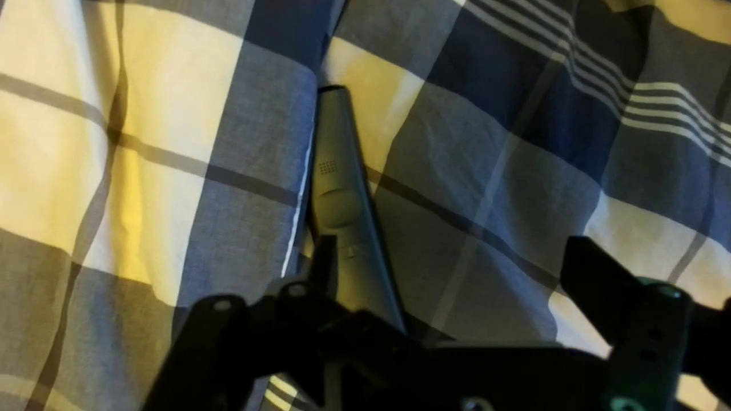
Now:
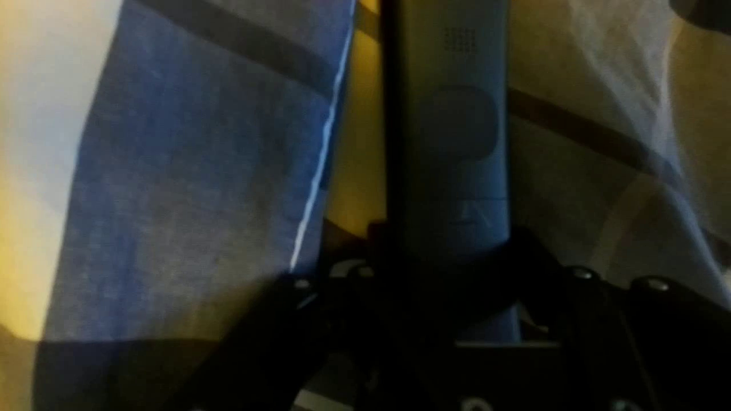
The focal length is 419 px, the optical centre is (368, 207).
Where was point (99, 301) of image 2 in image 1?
[195, 293]
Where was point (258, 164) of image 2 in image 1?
[258, 237]
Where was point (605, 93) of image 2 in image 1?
[450, 190]
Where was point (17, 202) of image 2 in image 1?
[169, 256]
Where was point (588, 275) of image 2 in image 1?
on the gripper
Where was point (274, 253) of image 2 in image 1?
[267, 275]
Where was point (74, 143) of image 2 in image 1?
[188, 234]
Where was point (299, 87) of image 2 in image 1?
[277, 202]
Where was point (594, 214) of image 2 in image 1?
[447, 256]
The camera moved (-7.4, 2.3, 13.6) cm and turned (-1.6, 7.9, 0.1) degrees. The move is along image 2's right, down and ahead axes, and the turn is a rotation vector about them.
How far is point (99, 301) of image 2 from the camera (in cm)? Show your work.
Match in image 1: (195, 293)
Lens distortion: small
With the camera's turn undone = (195, 293) rotated by (1.6, -7.9, -0.1) degrees = (124, 287)
Parallax in x = 124 - 99 = 25 px
Pixels from centre = 124 - 368 = -244 px
Depth = (focal length * move right - pixels from centre * move ahead) / parallax = (419 * (-7.4) - (-244) * 13.6) / 25 = (-3100.6 - (-3318.4)) / 25 = 217.8 / 25 = 8.7 cm
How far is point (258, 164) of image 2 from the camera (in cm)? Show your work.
Match in image 1: (258, 237)
Lens distortion: small
With the camera's turn undone = (258, 237) rotated by (1.6, -7.9, -0.1) degrees = (194, 227)
Parallax in x = 194 - 258 = -64 px
Pixels from centre = 194 - 368 = -174 px
Depth = (focal length * move right - pixels from centre * move ahead) / parallax = (419 * (-7.4) - (-174) * 13.6) / (-64) = (-3100.6 - (-2366.4)) / (-64) = -734.2 / (-64) = 11.5 cm
